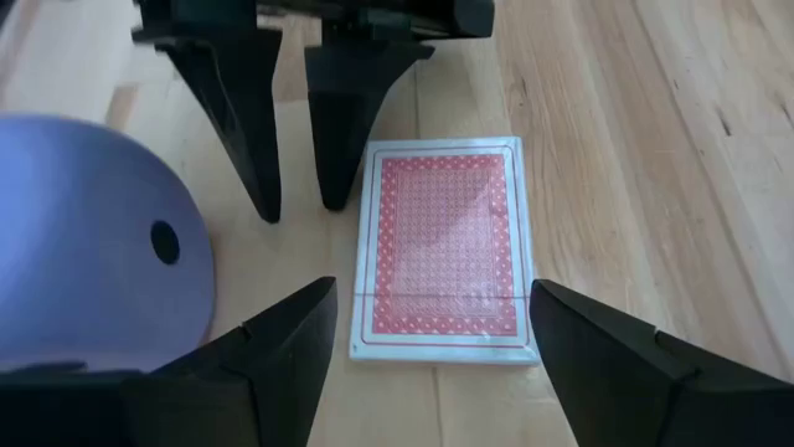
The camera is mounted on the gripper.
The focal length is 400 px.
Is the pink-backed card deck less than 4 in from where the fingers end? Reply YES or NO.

YES

